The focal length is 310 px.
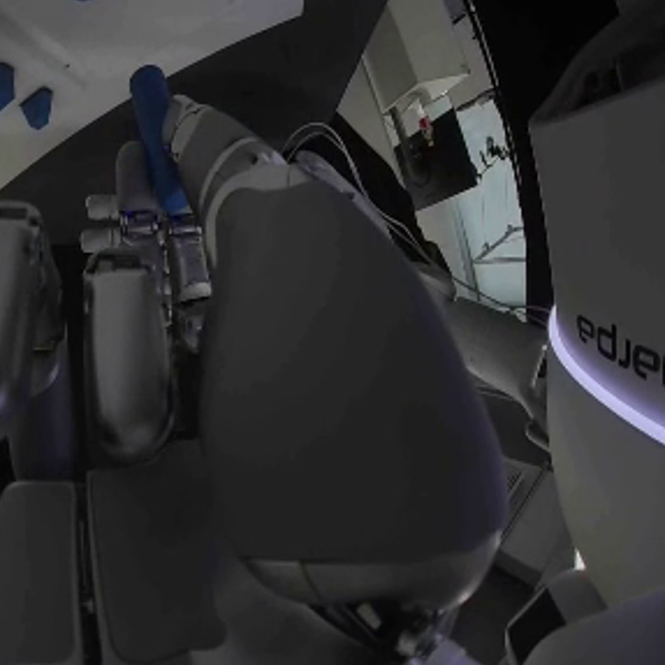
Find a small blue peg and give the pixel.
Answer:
(154, 135)

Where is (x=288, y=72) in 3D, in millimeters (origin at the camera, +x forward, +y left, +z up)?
(290, 38, 226)

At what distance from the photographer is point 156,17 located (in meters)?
0.120

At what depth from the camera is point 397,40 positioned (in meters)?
1.218

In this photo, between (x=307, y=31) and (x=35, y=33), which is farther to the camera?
(x=307, y=31)

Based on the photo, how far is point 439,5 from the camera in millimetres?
1270

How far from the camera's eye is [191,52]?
0.566 feet

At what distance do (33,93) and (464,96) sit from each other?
3004mm

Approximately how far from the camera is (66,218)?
33.1cm

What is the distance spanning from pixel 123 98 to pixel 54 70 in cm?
7.8

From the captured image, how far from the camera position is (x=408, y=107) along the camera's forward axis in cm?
150.3

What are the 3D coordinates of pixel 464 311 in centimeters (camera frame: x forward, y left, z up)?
(50.1, -21.5, 2.0)

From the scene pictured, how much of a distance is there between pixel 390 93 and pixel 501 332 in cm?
131.9

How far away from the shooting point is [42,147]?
16.3cm

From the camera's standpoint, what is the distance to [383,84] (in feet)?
4.541

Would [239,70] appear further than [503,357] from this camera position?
No

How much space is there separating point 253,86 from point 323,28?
9.6 centimetres

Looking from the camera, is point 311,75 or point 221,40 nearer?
point 221,40
